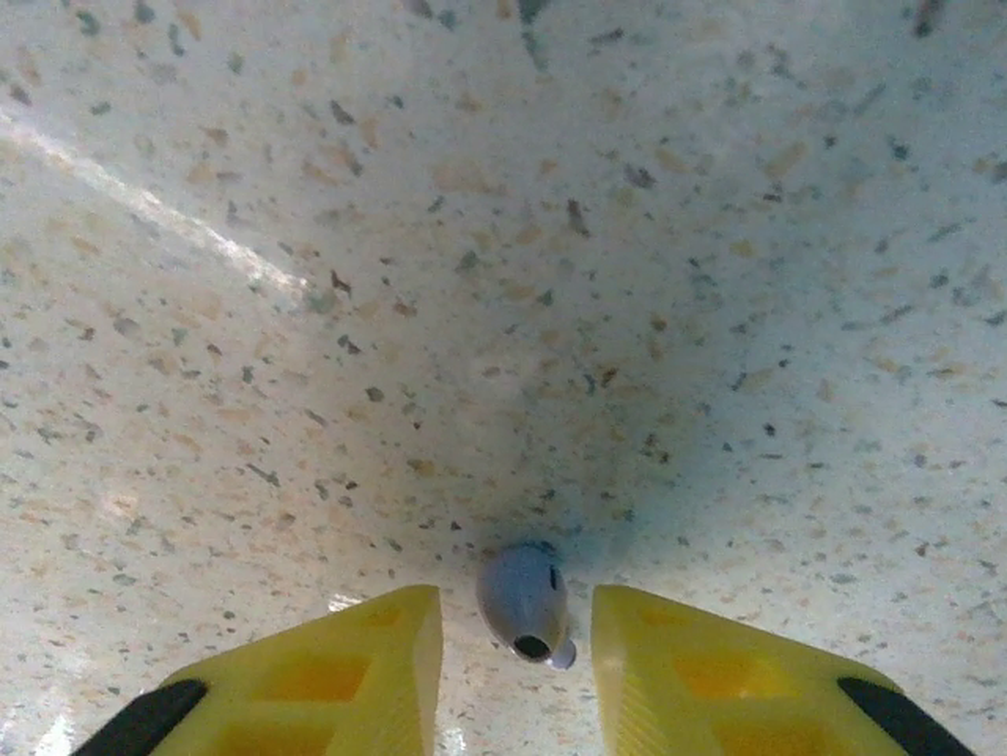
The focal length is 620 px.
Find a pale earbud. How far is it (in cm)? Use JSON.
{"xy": [520, 589], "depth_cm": 8.9}
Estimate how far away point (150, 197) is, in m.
0.06
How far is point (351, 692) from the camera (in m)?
0.07
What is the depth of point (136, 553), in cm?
9.8
